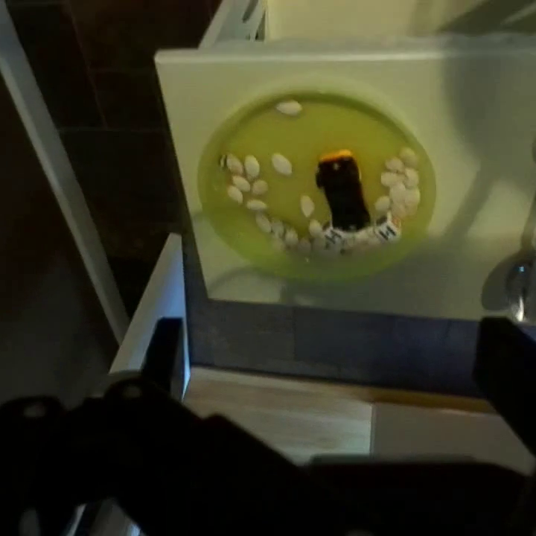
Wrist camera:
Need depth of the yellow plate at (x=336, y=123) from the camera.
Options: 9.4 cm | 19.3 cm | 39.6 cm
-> 39.6 cm
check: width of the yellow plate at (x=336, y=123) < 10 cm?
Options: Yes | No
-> No
